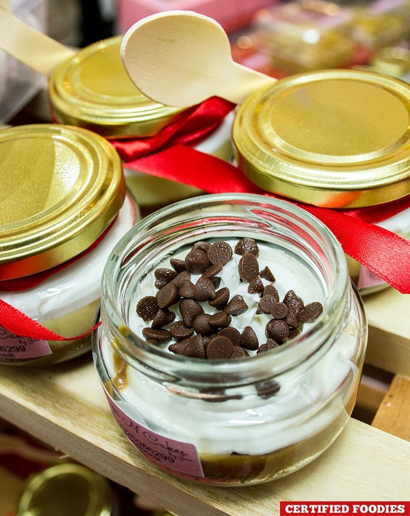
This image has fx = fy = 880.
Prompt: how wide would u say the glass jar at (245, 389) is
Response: approximately 8.2 cm

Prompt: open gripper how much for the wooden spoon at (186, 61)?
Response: approximately 3.5 cm

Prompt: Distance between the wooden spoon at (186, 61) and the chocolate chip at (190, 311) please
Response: approximately 10.3 cm

